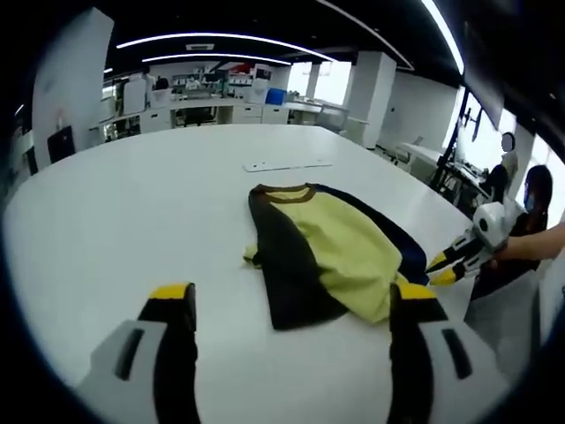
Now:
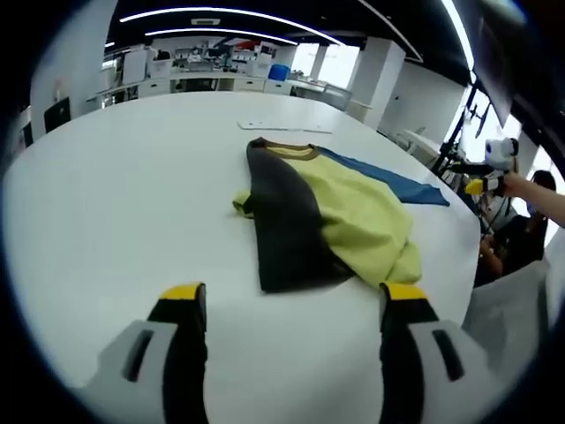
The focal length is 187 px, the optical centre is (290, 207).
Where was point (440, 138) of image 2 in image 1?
[438, 145]
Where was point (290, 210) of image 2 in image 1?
[292, 264]
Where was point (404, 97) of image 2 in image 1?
[400, 108]
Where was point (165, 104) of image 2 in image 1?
[167, 142]
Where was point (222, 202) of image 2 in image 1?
[230, 256]
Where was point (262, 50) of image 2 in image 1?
[258, 74]
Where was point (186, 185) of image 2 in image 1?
[199, 239]
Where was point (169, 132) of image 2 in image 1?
[175, 177]
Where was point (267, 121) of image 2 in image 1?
[270, 160]
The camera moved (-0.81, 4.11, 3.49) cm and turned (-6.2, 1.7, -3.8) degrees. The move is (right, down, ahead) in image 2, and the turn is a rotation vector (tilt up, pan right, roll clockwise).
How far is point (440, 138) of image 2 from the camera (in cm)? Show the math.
Match in image 1: (438, 145)
Lens distortion: too large to triangulate
Depth by eye ≈ 336.4 cm
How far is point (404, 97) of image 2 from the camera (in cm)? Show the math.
Match in image 1: (400, 108)
Lens distortion: too large to triangulate
Depth by eye ≈ 382.3 cm
